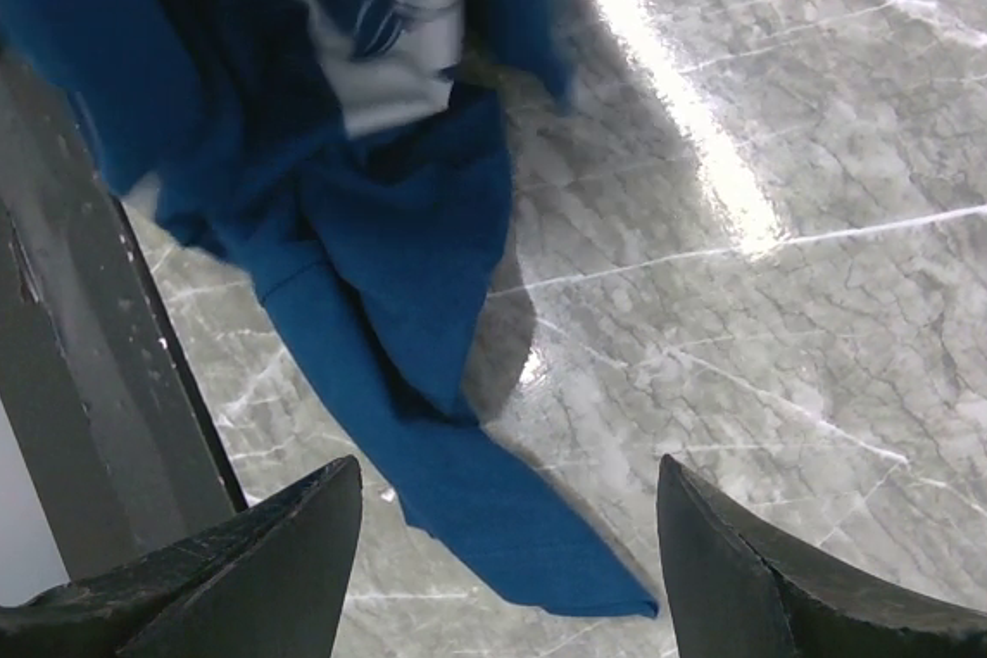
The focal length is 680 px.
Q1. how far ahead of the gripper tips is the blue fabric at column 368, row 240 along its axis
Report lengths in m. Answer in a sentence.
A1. In the gripper's forward direction, the gap from the tips to the blue fabric at column 368, row 240 measures 0.130 m.

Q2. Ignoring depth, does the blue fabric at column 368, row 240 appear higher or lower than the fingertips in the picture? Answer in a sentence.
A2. In the picture, the blue fabric at column 368, row 240 appears higher than the fingertips.

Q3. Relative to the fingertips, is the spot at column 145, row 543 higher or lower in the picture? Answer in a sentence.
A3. The spot at column 145, row 543 is lower in the picture.

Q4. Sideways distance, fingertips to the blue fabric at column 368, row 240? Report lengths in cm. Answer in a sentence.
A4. The lateral offset of the blue fabric at column 368, row 240 from the gripper fingertips is 5.8 cm to the left.

